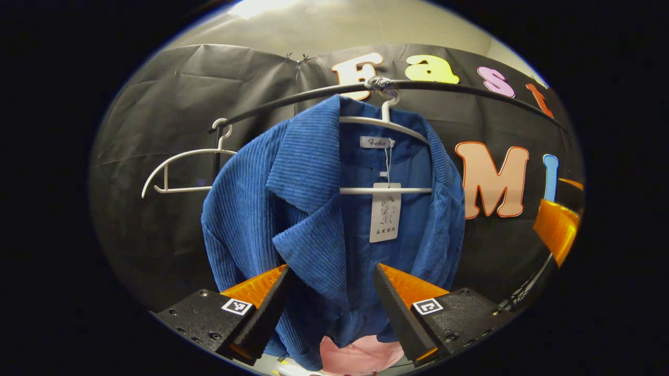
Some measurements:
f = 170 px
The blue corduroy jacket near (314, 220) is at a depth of 13 centimetres.
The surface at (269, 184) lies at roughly 13 centimetres from the camera.
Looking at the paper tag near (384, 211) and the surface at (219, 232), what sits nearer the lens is the surface at (219, 232).
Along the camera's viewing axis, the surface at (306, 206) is 13 centimetres out.
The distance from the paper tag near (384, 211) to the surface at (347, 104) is 16 centimetres.
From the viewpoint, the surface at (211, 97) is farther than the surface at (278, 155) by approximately 28 centimetres.
